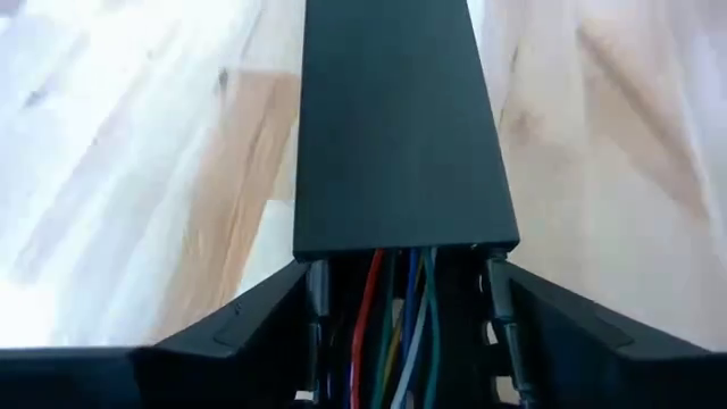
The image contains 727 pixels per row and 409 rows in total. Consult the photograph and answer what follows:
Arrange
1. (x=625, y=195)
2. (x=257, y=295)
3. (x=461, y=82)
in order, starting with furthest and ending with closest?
(x=625, y=195) > (x=461, y=82) > (x=257, y=295)

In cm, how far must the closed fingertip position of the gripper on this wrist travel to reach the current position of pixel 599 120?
15.6

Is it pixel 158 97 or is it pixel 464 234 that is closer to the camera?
pixel 464 234

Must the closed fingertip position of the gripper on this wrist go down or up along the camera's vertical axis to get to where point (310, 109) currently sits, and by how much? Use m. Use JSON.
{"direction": "up", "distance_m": 0.047}

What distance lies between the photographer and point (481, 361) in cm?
9.6

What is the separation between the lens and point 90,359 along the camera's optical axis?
34 millimetres

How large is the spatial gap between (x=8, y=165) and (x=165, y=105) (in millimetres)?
83

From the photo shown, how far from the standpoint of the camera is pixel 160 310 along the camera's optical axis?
0.156 metres

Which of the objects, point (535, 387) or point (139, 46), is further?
point (139, 46)

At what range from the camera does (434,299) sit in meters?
0.099

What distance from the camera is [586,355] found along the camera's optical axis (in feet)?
0.204

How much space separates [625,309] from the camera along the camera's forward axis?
0.504 ft

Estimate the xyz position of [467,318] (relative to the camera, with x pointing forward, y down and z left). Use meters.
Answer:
(0.100, 0.030, -0.027)

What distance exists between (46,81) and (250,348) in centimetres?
25.1

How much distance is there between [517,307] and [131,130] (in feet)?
0.678

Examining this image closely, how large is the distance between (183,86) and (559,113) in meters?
0.209

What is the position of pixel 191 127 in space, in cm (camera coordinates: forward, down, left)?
(19.6, -4.3, 9.4)

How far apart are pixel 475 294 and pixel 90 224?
177 millimetres

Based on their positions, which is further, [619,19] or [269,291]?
[619,19]

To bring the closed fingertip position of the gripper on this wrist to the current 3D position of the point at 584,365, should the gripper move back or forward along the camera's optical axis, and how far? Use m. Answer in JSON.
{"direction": "back", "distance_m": 0.047}

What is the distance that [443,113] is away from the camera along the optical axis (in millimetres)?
103

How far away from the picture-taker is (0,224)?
0.571ft

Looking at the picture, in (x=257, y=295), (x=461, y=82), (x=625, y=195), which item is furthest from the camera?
(x=625, y=195)

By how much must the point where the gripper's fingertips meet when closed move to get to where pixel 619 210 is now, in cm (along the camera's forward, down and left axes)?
(6.3, -1.8, -11.0)

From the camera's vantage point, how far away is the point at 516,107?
197 millimetres

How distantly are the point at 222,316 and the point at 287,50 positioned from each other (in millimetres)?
193

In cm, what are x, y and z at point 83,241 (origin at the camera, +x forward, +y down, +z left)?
(16.9, 1.6, 13.2)
